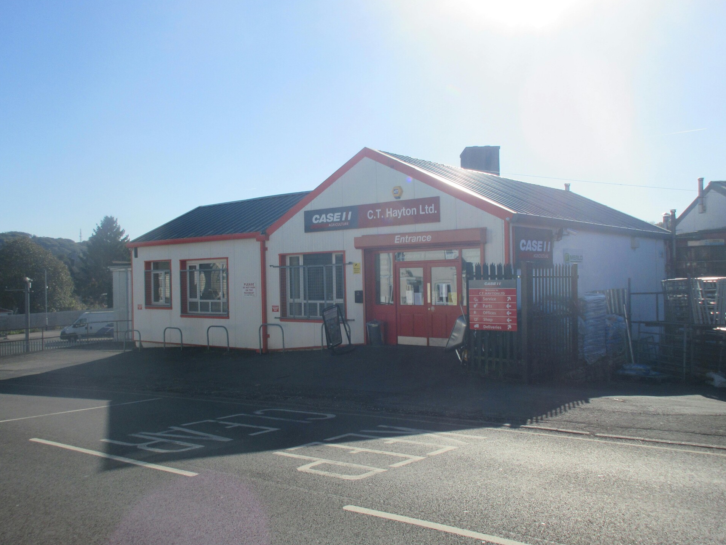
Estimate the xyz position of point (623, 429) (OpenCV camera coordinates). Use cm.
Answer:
(319, 192, 722)

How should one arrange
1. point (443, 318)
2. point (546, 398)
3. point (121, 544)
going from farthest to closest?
1. point (443, 318)
2. point (546, 398)
3. point (121, 544)

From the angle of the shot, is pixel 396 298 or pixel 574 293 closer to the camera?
pixel 574 293

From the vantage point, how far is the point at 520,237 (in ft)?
40.8

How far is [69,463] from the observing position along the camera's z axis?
633 cm

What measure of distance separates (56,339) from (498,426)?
3300 cm

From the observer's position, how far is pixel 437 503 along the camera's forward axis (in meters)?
4.76

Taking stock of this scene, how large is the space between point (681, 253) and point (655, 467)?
19.7 meters

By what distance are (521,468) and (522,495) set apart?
2.68 ft

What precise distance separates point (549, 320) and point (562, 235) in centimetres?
346

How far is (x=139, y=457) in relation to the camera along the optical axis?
644 centimetres

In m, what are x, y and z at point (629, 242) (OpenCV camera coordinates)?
(7.74, -0.88, 17.19)

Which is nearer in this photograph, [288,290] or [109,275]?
[288,290]

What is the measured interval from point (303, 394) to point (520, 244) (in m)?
5.54

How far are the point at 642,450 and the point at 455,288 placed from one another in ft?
24.4

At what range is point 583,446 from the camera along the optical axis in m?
6.54

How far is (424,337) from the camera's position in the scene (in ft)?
46.2

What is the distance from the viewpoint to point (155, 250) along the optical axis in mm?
20245

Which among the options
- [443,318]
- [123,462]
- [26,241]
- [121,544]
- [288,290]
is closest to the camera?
[121,544]

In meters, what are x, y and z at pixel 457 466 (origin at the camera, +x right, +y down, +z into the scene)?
(0.93, 1.90, 5.79)

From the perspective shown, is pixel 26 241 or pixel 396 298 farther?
pixel 26 241

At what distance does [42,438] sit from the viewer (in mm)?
7597

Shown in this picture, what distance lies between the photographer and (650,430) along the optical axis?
280 inches
